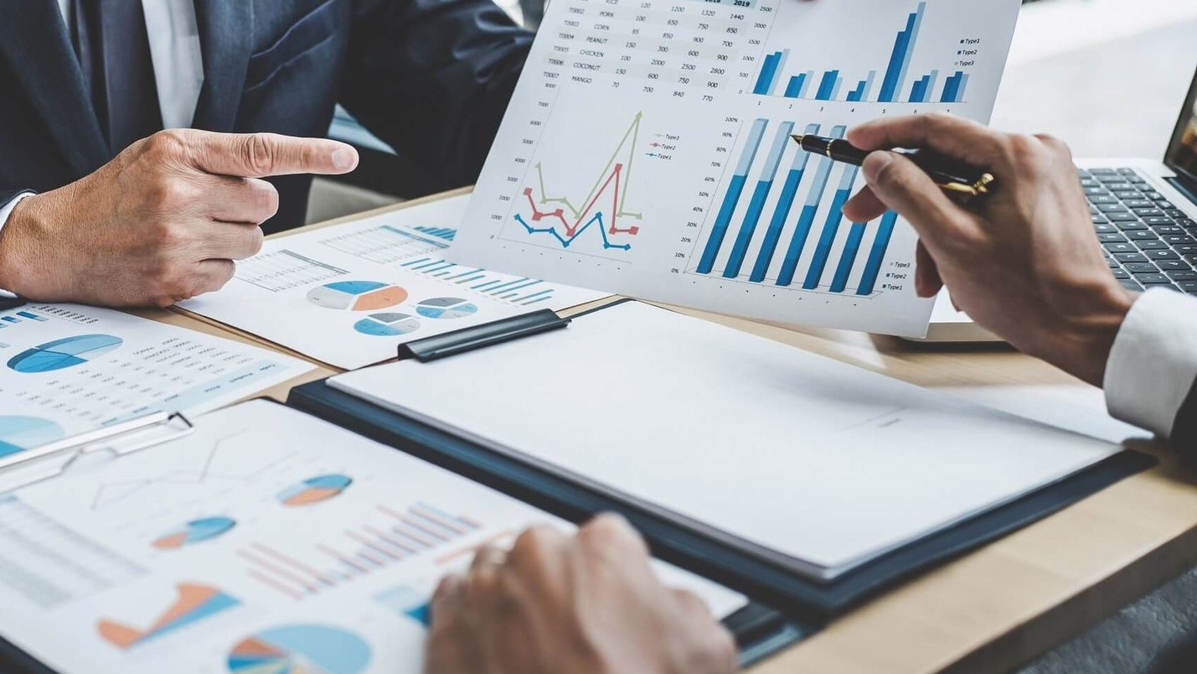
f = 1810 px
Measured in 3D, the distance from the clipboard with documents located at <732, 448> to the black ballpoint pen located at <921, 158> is 20.6 cm.
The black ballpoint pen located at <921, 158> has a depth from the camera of 94.1 cm.
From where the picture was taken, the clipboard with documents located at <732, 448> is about 84.1 cm away.
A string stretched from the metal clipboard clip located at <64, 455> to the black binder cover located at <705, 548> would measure 30.9 cm.
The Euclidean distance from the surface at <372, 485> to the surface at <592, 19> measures 47.0 cm.
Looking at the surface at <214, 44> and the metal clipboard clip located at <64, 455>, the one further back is the surface at <214, 44>.
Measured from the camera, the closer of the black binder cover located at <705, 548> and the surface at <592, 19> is the black binder cover located at <705, 548>.
